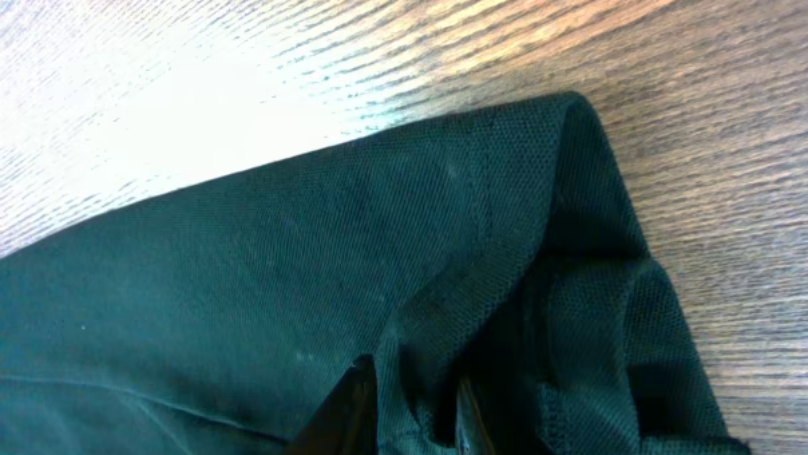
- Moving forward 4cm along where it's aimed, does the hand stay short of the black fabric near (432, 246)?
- no
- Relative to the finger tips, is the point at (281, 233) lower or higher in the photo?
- higher
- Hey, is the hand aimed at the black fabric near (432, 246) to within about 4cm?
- yes
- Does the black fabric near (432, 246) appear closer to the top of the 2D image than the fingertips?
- yes
